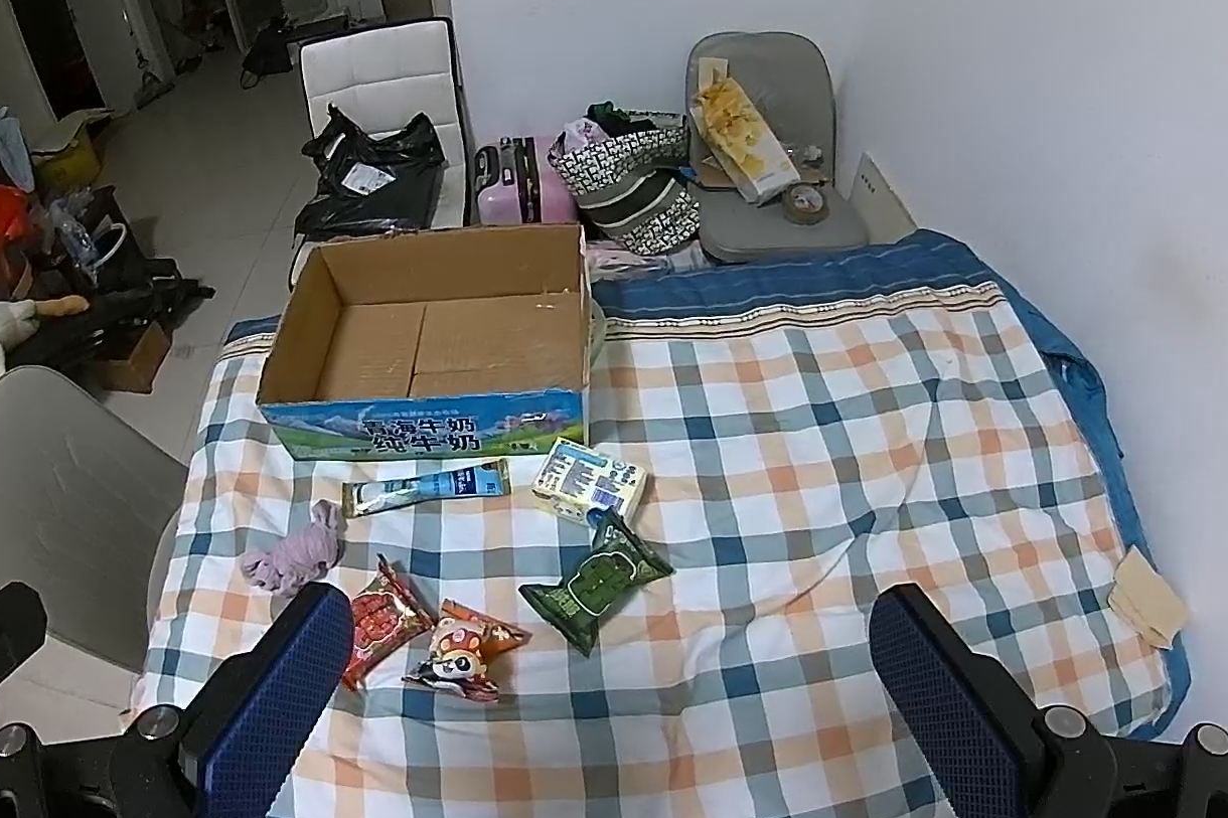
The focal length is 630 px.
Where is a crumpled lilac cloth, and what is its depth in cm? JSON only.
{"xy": [295, 559], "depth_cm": 53.1}
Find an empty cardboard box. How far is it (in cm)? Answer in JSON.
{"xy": [436, 341], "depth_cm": 74.5}
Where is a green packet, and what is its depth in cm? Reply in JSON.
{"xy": [599, 583], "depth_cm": 52.6}
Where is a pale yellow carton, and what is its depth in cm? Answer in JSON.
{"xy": [592, 484], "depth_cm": 58.5}
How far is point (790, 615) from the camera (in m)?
0.545
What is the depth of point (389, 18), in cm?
342.9
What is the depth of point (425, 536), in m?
0.589
